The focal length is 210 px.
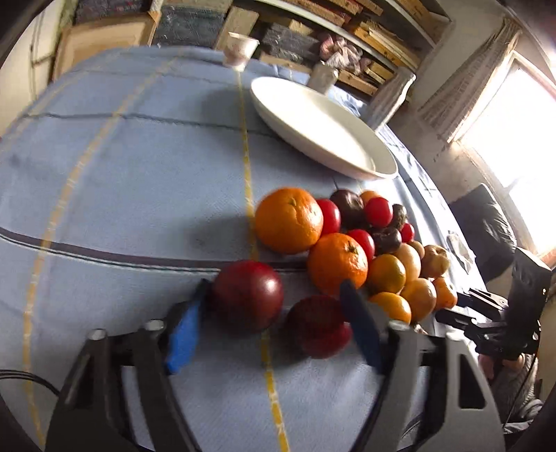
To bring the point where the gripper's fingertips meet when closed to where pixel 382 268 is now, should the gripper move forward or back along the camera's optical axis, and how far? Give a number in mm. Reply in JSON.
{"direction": "forward", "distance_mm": 25}

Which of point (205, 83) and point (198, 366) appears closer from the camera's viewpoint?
point (198, 366)

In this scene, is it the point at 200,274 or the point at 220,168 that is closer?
the point at 200,274

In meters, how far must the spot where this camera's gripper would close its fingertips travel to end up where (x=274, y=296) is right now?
0.027

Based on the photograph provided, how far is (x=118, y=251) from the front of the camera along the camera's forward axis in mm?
107

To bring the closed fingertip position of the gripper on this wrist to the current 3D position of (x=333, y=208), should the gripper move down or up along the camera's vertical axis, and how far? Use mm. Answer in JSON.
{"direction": "up", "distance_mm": 52}

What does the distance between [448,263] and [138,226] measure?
31.2 centimetres

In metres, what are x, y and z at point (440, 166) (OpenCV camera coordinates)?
(1.196, -0.451, 1.156)

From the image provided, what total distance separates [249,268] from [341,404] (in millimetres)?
110

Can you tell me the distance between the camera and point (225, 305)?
0.099 meters

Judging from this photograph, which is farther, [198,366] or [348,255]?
[348,255]

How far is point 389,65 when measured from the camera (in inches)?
41.05

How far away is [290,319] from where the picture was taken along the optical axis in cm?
11.2

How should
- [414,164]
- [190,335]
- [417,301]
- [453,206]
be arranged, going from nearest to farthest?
[190,335] → [417,301] → [414,164] → [453,206]

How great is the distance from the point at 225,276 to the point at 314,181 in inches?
6.18

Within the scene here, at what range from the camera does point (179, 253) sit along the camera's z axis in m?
0.125

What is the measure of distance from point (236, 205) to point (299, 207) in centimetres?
5.6

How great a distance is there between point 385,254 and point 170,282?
0.166 metres

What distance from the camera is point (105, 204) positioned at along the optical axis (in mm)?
117

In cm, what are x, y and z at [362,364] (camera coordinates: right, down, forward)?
(6.3, 9.8, 12.3)

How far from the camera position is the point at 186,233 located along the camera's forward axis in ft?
0.443

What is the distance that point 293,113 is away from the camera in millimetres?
304

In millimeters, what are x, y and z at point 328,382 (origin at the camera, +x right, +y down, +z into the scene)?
(34, 99, 108)

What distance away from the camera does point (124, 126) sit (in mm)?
162

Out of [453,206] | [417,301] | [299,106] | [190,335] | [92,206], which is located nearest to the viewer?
[190,335]

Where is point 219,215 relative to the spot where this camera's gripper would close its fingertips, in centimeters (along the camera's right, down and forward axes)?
(-4.1, -4.5, 2.3)

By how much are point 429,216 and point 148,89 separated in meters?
0.504
